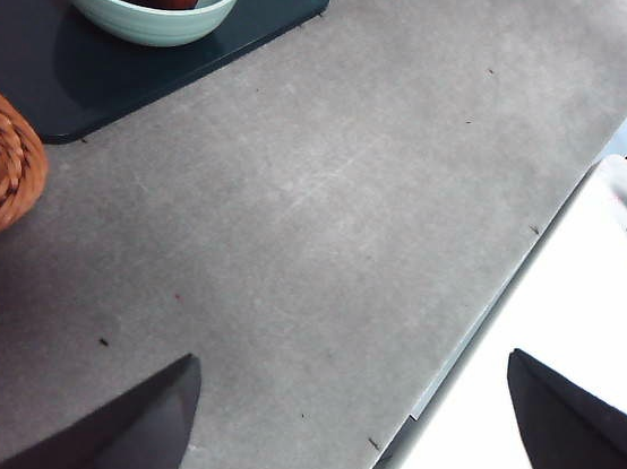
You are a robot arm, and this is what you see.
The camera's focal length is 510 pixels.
Measured from the fingertips in the gripper frame, the dark tray near <69, 75> lies 17.4 cm left, 5.7 cm up and 22.3 cm forward.
Measured from the fingertips in the gripper frame, the wicker basket near <16, 163> lies 14.9 cm left, 2.5 cm up and 11.8 cm forward.
Measured from the fingertips in the gripper frame, the bowl near <137, 24> lies 12.6 cm left, 8.5 cm up and 21.5 cm forward.
